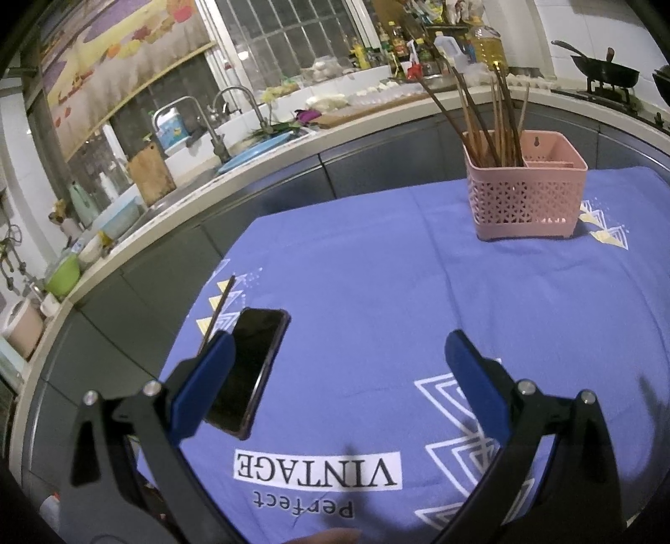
Checking: how far is the blue tablecloth @ (369, 272) from my camera right now? Measure in centimetres. Number only. 33.0
Quick one: depth of the black phone @ (247, 368)? Measure in centimetres. Number only. 26.5
the camera and the pink perforated utensil basket @ (528, 197) more than 50 cm apart? No.
What's the camera depth reading for point (553, 287)? Measure in centimetres. Number only. 21.4
